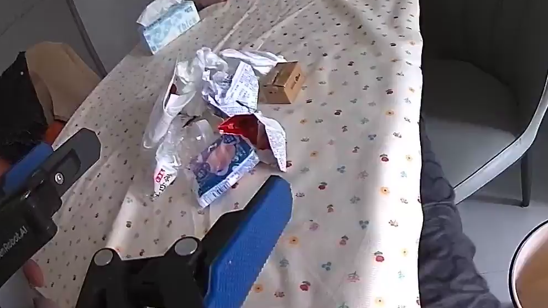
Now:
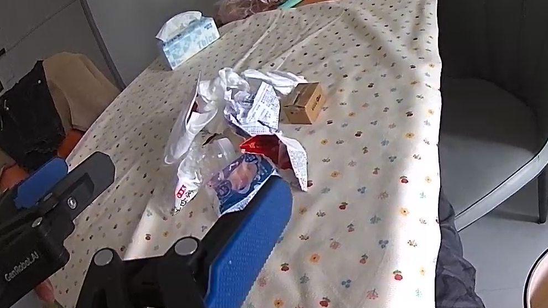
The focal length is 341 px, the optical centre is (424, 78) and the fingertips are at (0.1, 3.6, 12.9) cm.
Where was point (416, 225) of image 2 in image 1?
[397, 205]
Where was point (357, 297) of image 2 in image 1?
[337, 280]
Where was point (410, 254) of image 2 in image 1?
[392, 235]
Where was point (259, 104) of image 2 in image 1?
[238, 84]
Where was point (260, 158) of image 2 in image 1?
[239, 139]
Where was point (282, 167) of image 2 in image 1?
[260, 147]
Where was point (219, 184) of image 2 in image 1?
[197, 167]
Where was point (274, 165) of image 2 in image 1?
[252, 145]
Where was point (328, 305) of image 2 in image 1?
[308, 289]
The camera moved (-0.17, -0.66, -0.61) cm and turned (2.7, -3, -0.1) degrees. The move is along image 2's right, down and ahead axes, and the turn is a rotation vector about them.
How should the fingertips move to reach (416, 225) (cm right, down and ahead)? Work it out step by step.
In image 1: (397, 205)
Lens distortion: small
Without the rotation = (397, 205) rotated by (-2.7, 3, 0.1) degrees = (414, 223)
Parallax in x = 414 - 416 = -2 px, too small to triangulate
Estimated depth ≈ 24.8 cm
Right of the camera ≈ -0.6 cm
Down from the camera ≈ 11.5 cm
Offset = (right, down, depth) - fingertips = (-0.6, 11.5, 24.8) - (0.1, 3.6, 12.9) = (-0.7, 7.9, 11.9) cm
Would closing now pinch that exact spot? no
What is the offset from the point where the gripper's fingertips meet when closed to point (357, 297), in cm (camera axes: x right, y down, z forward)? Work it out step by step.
In image 1: (337, 280)
Lens distortion: too large to triangulate
Estimated depth ≈ 19.2 cm
Right of the camera ≈ -4.5 cm
Down from the camera ≈ 14.8 cm
Offset = (right, down, depth) - fingertips = (-4.5, 14.8, 19.2) - (0.1, 3.6, 12.9) = (-4.6, 11.2, 6.3) cm
Would closing now pinch that exact spot? no
